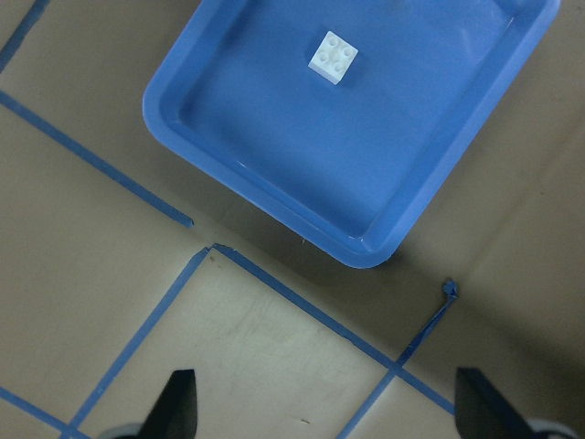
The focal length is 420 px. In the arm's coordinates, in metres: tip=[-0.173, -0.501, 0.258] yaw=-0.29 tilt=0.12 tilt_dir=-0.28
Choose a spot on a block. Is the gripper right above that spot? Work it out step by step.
Block: pixel (332, 59)
Where the gripper would land: (277, 249)
Gap right in the picture ≈ 0.052 m
Gap up in the picture ≈ 0.176 m
Picture right, in the arm's axes = (cos(yaw), sin(yaw)) = (cos(-0.29), sin(-0.29)) = (0.958, -0.286)
Picture up, in the arm's axes = (-sin(yaw), cos(yaw)) = (0.286, 0.958)
Move = gap right × picture right + gap up × picture up = 0.052 × (0.958, -0.286) + 0.176 × (0.286, 0.958) = (0.100, 0.154) m
New position = tip + move = (-0.173, -0.501) + (0.100, 0.154) = (-0.073, -0.347) m
Distance to move = √(0.100² + 0.154²) = 0.184 m
Lined up (within 0.02 m)? 0.184 ≥ 0.02, so no
